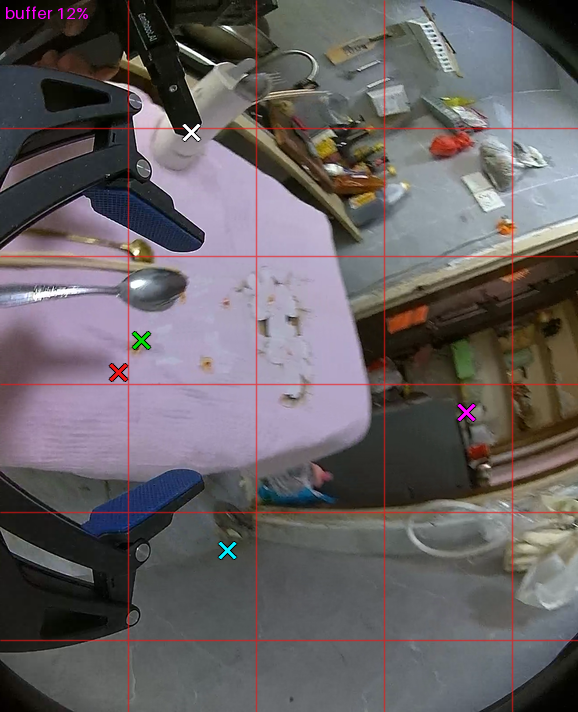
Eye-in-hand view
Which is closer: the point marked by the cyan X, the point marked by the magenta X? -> The point marked by the cyan X.
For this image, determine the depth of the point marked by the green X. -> ~19.1 cm.
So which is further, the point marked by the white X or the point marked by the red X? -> The point marked by the red X.
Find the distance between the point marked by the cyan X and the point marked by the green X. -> ~101.7 cm.
